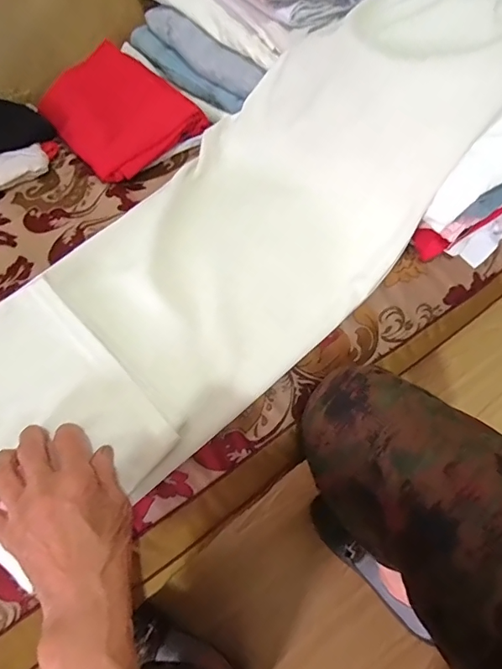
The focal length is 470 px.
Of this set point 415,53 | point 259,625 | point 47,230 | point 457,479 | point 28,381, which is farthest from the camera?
point 259,625

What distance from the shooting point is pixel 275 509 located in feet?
2.73

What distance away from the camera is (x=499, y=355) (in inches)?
38.38

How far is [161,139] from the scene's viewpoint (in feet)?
1.89

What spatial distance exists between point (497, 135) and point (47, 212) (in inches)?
19.01

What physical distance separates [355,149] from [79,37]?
0.45 m

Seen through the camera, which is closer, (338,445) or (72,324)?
(338,445)

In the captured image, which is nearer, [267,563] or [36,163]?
[36,163]

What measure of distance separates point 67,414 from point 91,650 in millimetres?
182

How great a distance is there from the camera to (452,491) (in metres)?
0.36

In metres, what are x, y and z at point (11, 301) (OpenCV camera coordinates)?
(-0.221, -0.031, 0.432)

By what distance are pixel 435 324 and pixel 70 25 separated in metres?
0.63

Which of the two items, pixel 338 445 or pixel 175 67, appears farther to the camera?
pixel 175 67

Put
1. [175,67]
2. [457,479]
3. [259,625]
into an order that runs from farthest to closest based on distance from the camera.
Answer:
[259,625]
[175,67]
[457,479]

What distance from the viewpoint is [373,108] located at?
476mm

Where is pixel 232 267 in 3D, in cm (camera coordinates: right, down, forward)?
(-1.8, -6.7, 46.3)

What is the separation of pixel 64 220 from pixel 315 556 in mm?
669

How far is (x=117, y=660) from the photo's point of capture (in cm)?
26.8

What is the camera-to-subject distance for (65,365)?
409mm

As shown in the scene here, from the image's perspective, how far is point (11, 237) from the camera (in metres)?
0.54

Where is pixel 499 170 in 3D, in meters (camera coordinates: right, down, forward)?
(0.220, -0.145, 0.414)

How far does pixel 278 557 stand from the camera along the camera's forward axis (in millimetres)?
797

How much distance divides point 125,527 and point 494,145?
0.44 metres
